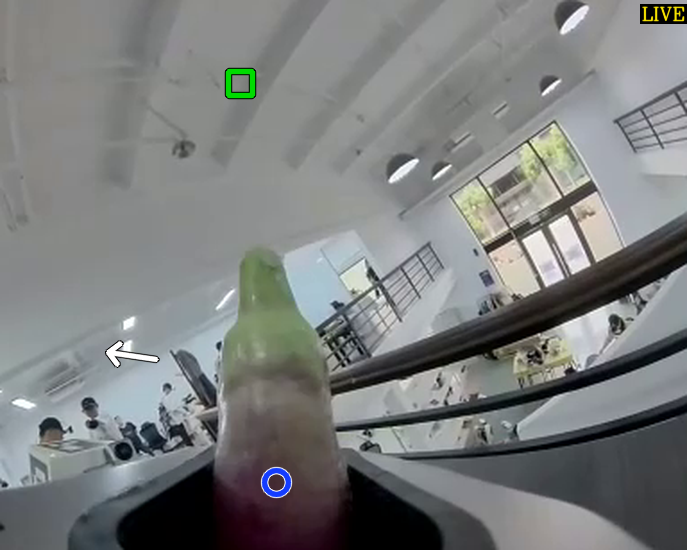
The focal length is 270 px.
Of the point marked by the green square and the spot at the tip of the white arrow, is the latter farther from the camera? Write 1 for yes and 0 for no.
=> 1
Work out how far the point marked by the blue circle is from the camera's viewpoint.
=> 0.06 meters.
